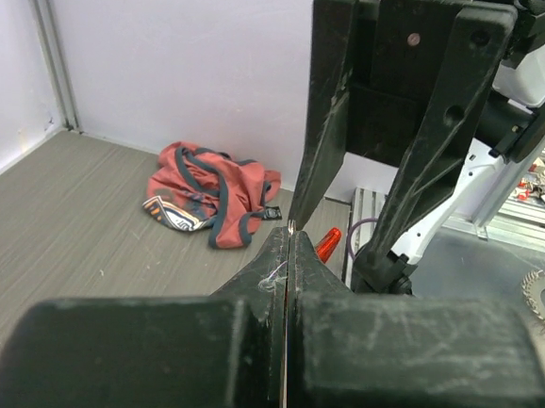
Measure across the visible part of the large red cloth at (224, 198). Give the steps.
Real span ≈ 23.2 cm
Edges: (159, 169), (262, 216)
Span in the image = √((262 − 159)² + (216 − 169)²) = 113 px
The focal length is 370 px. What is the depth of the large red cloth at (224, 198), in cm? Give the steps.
Depth = focal length × real span / span in the image = 370 × 23.2 / 113 = 76.0 cm
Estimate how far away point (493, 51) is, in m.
0.151
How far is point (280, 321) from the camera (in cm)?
6.7
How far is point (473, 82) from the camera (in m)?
0.158
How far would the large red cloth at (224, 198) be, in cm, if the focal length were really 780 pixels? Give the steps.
Depth = focal length × real span / span in the image = 780 × 23.2 / 113 = 160.1 cm
